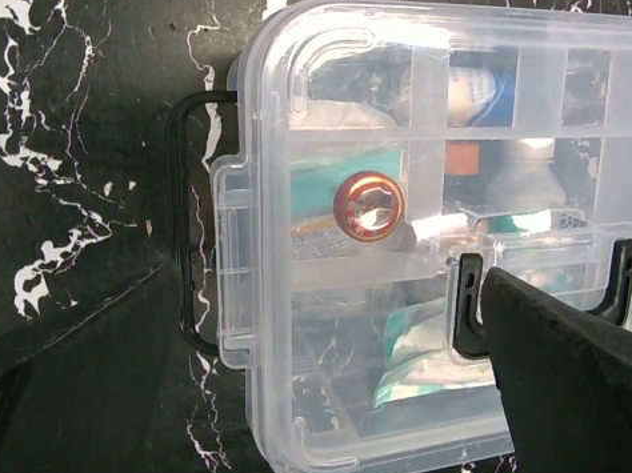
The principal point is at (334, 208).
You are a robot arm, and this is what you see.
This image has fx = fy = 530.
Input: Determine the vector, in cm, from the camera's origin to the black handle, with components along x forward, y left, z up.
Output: (18.5, -4.7, -3.5)
